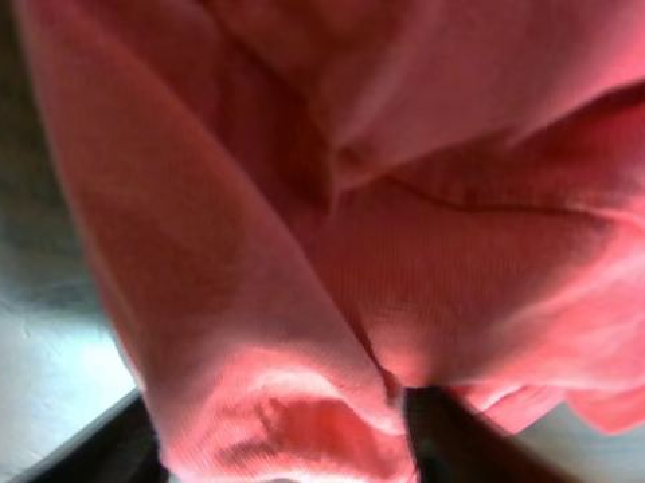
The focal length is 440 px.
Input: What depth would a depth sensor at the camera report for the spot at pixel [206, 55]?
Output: It's 6.3 cm away.
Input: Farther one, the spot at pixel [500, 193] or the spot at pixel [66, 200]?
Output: The farther one is the spot at pixel [500, 193].
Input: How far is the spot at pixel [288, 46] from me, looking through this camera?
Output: 6.6 cm.
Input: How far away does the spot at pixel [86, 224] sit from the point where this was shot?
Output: About 6.9 cm.
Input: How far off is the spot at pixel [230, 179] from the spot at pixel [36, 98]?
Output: Approximately 3.0 cm.
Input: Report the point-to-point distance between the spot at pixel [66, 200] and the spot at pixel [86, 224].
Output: They're about 0.5 cm apart.
